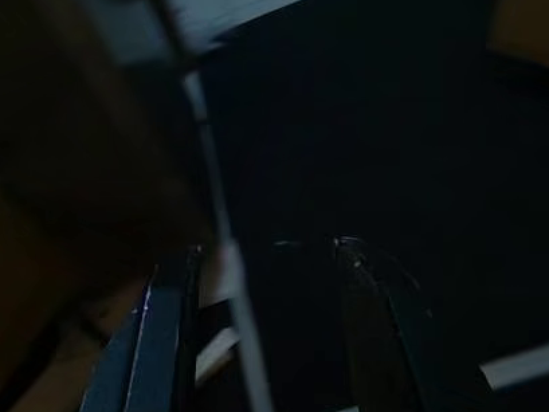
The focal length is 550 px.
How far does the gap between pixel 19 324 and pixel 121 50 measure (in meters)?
0.438

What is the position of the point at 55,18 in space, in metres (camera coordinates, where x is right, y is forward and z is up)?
(-0.307, 0.734, 0.264)

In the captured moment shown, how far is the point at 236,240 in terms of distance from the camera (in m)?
1.072

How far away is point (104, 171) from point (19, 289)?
0.368 meters

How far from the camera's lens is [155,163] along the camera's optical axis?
2.920 feet

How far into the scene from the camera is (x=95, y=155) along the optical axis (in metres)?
0.870

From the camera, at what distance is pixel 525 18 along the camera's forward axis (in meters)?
1.038

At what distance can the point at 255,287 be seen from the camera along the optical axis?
3.251 ft

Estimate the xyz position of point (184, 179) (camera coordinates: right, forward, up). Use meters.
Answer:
(-0.158, 0.945, 0.048)

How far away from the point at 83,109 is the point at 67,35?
0.385ft

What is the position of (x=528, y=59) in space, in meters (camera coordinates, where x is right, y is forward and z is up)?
(0.475, 1.063, 0.277)

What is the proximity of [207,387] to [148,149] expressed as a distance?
1.316 ft

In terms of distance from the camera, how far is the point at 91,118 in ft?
2.729

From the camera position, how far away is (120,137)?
857 millimetres

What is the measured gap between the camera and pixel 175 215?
968 mm

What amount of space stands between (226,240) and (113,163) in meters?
0.293

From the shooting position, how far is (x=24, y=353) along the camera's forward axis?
1.873ft
